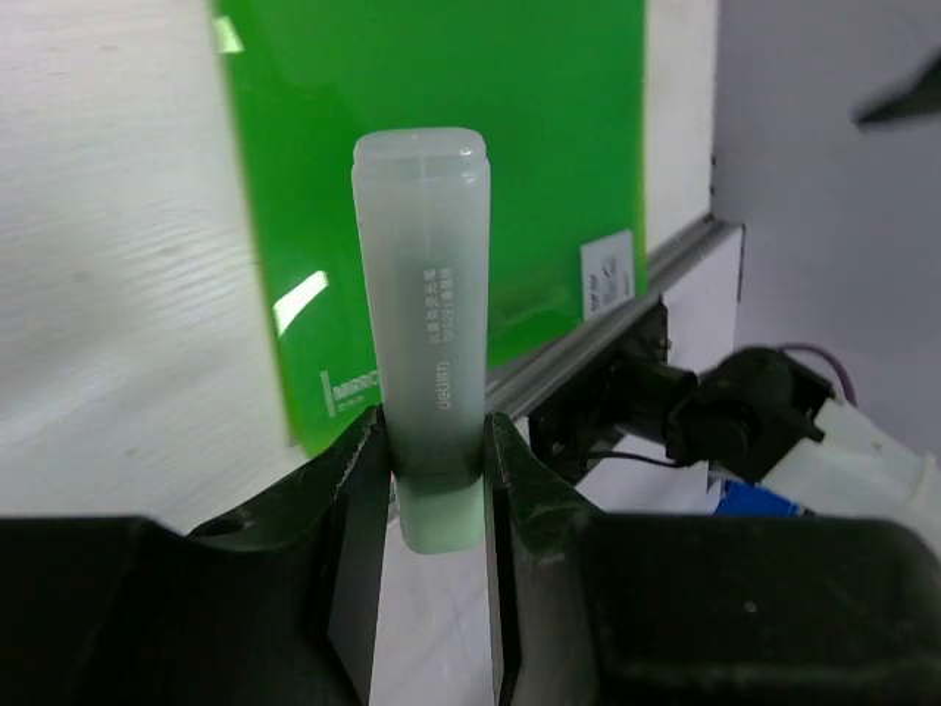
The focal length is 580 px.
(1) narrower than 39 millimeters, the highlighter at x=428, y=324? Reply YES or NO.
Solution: YES.
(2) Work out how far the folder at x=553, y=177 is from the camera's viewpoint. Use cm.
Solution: Roughly 35.7 centimeters.
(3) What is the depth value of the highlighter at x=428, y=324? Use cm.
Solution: Roughly 11.2 centimeters.
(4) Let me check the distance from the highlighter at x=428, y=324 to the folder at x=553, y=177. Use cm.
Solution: Roughly 27.4 centimeters.
